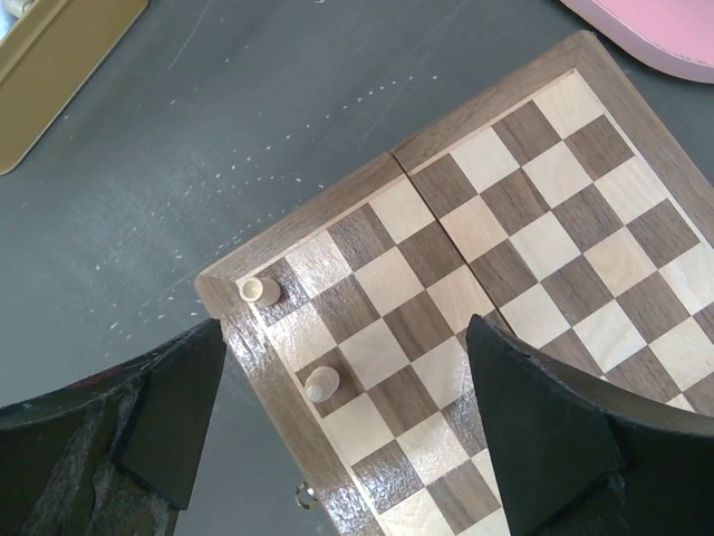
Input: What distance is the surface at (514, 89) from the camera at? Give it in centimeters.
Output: 26.2
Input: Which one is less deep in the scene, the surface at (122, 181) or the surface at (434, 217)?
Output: surface at (434, 217)
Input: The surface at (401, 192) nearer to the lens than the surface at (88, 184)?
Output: Yes.
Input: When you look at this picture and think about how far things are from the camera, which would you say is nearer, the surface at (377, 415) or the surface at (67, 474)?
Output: surface at (67, 474)
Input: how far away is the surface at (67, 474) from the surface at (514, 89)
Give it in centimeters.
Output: 27.9
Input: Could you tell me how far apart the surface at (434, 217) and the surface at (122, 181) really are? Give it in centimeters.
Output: 21.5
